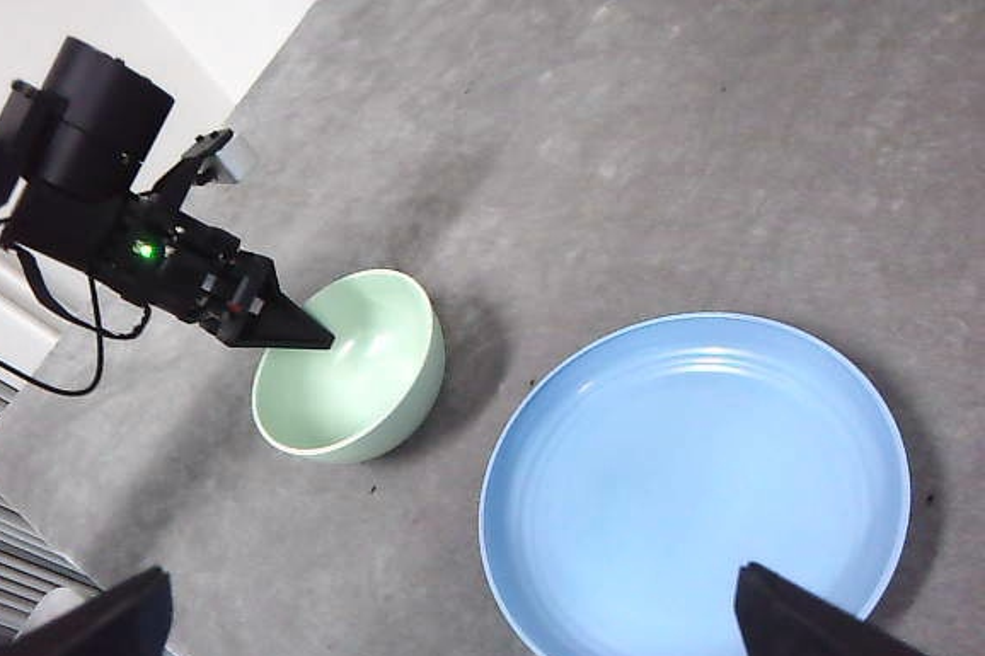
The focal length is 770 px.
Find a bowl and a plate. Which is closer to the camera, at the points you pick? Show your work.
Bowl: at (353, 372), depth ≈ 53.4 cm
Plate: at (696, 503), depth ≈ 37.4 cm
Comparison: 37.4 < 53.4
Closer to the camera: plate
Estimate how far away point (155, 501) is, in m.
0.58
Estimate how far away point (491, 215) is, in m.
0.56
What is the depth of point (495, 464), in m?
0.42
